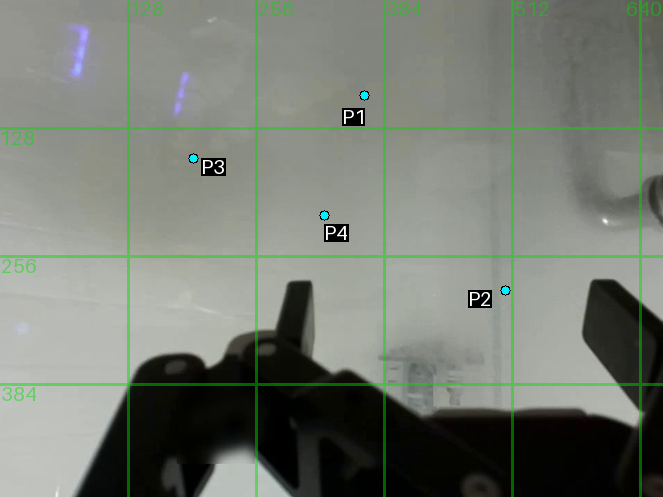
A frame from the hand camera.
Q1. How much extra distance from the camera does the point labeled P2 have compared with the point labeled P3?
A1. Around 6.4 inches.

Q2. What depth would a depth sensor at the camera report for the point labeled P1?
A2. Around 17.6 inches.

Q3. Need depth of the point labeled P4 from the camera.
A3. Around 17.3 inches.

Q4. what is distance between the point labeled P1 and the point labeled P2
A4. Around 10.1 inches.

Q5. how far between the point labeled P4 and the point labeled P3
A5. Around 4.7 inches.

